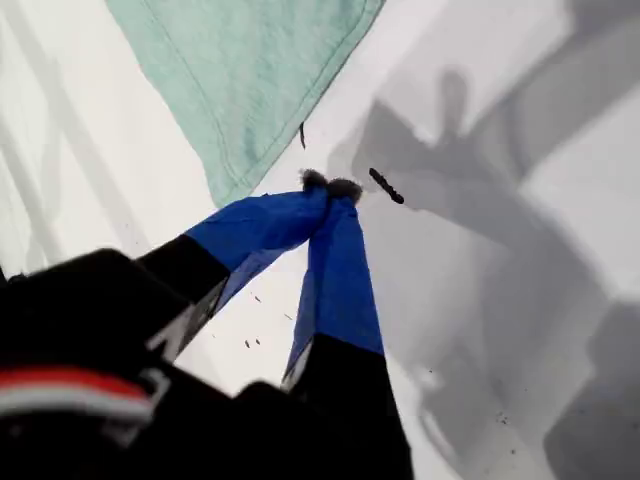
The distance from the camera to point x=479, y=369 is 148 mm.
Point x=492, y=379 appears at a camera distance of 146 mm.
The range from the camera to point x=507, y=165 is 124 mm.
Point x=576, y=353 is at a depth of 127 mm.
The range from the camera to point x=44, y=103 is 318 mm.
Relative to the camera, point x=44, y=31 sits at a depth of 290 mm.
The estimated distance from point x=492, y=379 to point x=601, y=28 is 96 mm.
